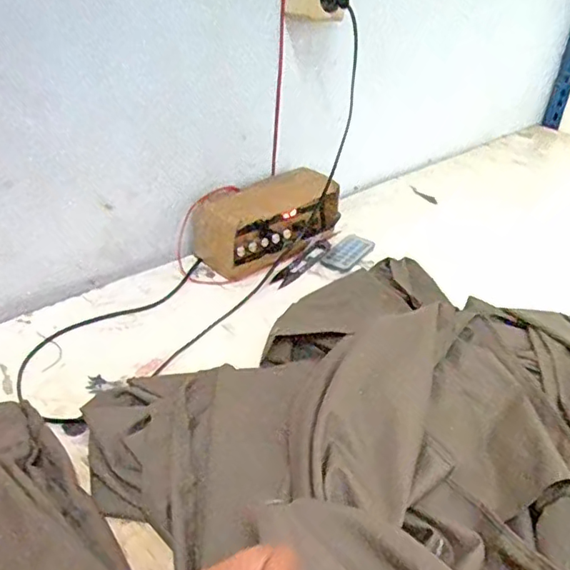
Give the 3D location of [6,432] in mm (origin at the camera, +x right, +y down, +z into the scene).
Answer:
(-210, 111, 425)

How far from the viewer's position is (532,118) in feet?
3.693

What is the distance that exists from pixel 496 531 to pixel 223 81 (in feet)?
1.634

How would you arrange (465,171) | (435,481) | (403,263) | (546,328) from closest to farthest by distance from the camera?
(435,481) → (546,328) → (403,263) → (465,171)

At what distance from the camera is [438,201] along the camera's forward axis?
2.820 ft

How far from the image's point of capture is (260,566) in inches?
9.41

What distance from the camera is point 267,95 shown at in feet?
2.193

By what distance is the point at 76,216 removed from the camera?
56.3 centimetres

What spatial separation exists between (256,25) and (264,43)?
0.079ft

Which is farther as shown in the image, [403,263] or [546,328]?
[403,263]

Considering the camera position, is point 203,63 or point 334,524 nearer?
point 334,524

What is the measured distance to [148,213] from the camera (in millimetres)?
629

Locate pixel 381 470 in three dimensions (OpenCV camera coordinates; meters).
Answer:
(0.060, 0.115, 0.349)

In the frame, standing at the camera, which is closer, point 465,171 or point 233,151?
point 233,151

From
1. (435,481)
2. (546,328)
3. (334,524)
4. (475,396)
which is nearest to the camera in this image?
(334,524)

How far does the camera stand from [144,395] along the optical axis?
0.465m

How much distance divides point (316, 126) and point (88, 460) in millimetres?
494

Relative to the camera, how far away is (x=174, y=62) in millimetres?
547

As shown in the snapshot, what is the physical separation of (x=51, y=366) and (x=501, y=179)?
75.4 centimetres

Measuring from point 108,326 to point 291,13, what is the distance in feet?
1.315

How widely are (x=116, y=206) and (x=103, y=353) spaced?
0.509ft

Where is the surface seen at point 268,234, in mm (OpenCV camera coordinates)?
(-19, -61, 681)

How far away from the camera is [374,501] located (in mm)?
334
